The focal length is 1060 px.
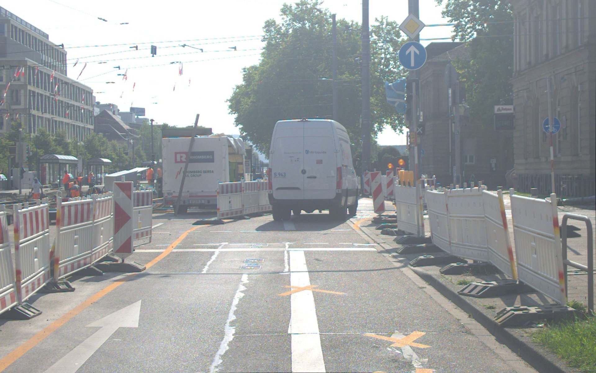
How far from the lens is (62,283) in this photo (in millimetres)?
12597

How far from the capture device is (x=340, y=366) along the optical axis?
25.9 feet

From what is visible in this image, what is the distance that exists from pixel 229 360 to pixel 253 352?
348 mm

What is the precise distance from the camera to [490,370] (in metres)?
7.89

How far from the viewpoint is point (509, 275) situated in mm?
13229

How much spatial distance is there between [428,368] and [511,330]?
1.31 meters

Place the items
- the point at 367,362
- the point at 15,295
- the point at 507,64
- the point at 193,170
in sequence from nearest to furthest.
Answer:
the point at 367,362
the point at 15,295
the point at 193,170
the point at 507,64

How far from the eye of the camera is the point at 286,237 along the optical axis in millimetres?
21348

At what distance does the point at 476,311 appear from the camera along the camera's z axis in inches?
419

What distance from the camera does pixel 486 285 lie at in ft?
36.9

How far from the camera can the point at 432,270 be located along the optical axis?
46.6 feet

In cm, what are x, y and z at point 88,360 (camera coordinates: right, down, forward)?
(-157, 134, 807)

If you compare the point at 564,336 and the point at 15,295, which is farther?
the point at 15,295

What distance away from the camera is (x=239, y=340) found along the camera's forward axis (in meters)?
9.06

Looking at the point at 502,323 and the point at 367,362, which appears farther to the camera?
the point at 502,323

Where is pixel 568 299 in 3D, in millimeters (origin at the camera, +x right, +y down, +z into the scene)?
(2434, 1032, 9499)

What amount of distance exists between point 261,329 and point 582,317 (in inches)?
110

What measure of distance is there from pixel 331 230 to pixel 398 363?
1567cm

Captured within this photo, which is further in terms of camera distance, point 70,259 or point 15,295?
point 70,259

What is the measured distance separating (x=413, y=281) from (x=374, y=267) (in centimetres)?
189

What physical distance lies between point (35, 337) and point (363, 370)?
3010mm

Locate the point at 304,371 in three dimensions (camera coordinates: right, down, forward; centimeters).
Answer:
(6, 137, 775)

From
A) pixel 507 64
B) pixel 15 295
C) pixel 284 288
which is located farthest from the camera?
pixel 507 64
